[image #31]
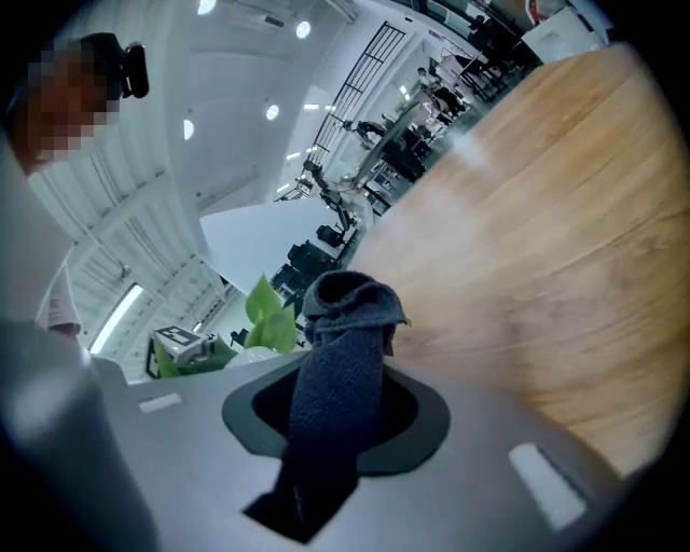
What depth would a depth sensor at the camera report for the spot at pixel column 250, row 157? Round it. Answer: I'd estimate 559 centimeters.
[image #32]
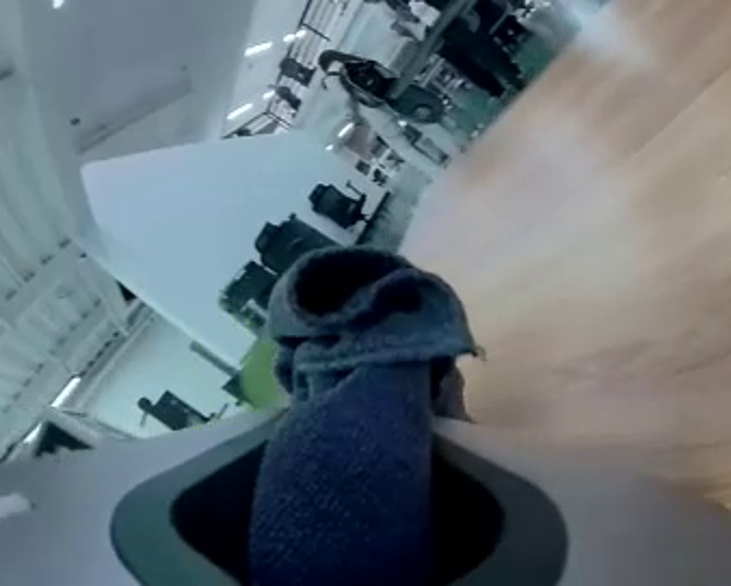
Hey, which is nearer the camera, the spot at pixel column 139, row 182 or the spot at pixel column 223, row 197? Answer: The spot at pixel column 139, row 182 is the nearer one.
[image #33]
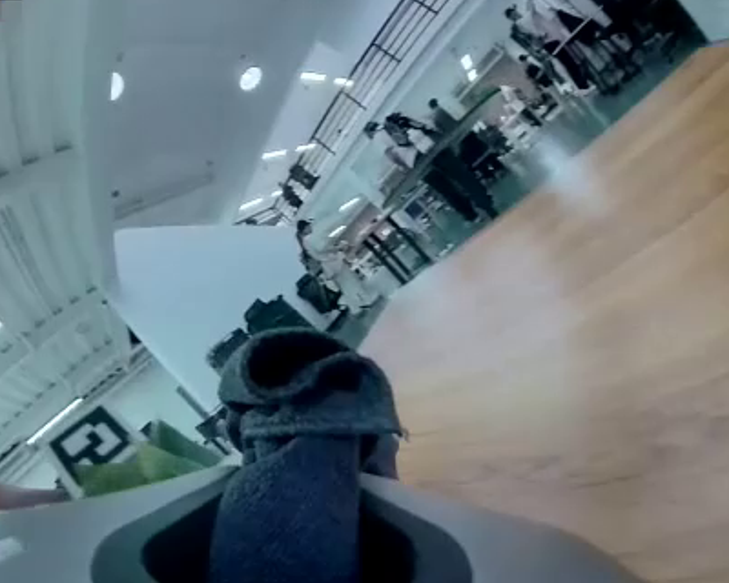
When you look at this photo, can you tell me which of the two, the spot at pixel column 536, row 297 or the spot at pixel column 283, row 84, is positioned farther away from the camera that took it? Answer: The spot at pixel column 283, row 84 is farther.
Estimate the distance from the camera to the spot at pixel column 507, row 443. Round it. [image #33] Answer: Close to 18 centimeters.
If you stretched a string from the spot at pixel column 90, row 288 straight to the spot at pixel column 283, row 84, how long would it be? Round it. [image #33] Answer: I'd say 665 centimeters.
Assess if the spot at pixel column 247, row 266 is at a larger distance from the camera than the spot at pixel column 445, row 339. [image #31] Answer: yes
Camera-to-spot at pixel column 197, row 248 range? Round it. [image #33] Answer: The camera is 393 centimeters from the spot at pixel column 197, row 248.
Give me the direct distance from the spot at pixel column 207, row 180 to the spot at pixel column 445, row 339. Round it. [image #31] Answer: My estimate is 769 centimeters.
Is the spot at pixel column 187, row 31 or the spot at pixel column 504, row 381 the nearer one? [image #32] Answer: The spot at pixel column 504, row 381, by the look of it.
